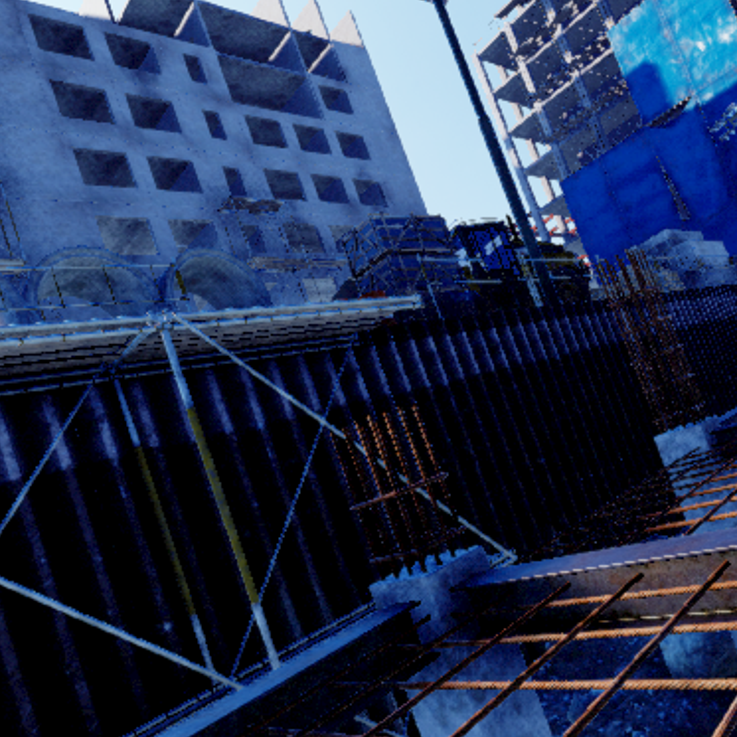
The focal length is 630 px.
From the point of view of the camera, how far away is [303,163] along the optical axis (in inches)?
1849

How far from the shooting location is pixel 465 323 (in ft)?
41.7

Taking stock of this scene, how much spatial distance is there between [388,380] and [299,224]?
117ft

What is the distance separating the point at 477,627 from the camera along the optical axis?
13.3 feet

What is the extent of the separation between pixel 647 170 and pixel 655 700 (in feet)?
159

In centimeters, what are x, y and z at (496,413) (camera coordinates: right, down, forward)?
(258, 94, 1237)

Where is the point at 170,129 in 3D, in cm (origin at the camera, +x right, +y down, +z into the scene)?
(-1239, -1502, 4290)

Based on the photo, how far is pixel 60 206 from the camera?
3456 cm

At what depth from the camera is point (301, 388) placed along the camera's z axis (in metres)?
9.56

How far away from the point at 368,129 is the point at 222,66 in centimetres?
1208

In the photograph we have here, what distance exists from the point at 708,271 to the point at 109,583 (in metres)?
25.1

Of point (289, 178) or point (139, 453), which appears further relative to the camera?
point (289, 178)

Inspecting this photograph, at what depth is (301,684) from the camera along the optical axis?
3.48 m

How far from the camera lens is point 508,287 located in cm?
1966

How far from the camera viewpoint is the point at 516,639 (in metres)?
3.00

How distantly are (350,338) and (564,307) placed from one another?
7315mm

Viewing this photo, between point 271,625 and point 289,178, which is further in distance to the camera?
point 289,178

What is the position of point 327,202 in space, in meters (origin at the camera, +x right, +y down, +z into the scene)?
(-2.79, -11.74, 47.05)

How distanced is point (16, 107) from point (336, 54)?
27.2 meters

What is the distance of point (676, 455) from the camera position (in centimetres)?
756

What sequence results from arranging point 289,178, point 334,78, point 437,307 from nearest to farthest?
point 437,307, point 289,178, point 334,78

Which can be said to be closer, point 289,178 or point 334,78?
point 289,178

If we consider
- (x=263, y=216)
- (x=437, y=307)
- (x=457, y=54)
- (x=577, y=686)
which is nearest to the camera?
(x=577, y=686)
